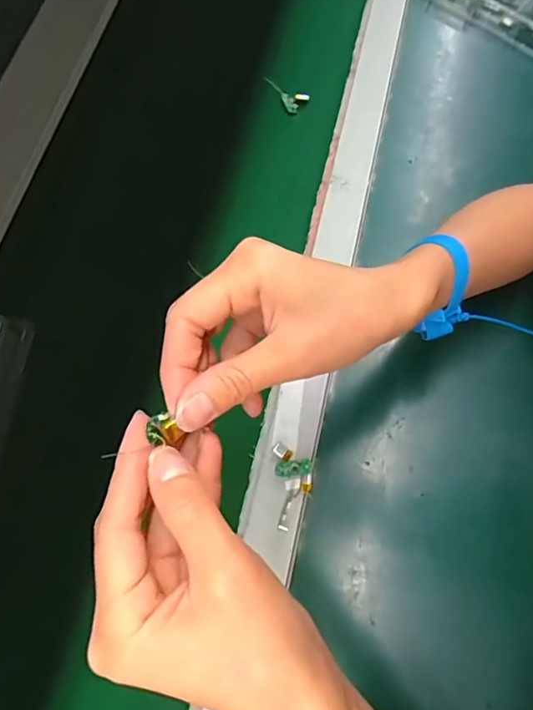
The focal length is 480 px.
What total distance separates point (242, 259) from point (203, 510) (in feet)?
0.34

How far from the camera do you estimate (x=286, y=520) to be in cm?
37.0

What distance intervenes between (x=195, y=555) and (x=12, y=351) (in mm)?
349

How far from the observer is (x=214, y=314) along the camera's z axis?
214 mm

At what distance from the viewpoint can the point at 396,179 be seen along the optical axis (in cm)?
46.6

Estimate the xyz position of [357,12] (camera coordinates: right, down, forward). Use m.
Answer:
(0.145, -0.533, 0.732)

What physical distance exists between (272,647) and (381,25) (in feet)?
1.93

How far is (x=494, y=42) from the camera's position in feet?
1.65

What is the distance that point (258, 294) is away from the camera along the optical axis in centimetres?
21.2

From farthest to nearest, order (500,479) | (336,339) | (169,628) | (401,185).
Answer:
(401,185), (500,479), (336,339), (169,628)

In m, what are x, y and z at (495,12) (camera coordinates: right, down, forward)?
(0.259, -0.385, 0.506)

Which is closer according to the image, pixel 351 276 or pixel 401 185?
pixel 351 276

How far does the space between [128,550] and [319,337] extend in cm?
11.2

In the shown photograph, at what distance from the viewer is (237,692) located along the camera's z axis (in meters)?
0.18

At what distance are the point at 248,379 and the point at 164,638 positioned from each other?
100 mm

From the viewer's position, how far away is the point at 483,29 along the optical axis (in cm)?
50.9

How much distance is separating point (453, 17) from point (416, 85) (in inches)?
4.81

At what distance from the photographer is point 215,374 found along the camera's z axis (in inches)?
8.30

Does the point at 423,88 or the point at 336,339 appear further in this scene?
the point at 423,88

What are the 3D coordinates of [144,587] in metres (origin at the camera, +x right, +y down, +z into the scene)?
(-0.043, 0.086, 0.186)

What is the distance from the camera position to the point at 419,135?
18.69 inches

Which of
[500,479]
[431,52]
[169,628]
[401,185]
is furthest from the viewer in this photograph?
[431,52]
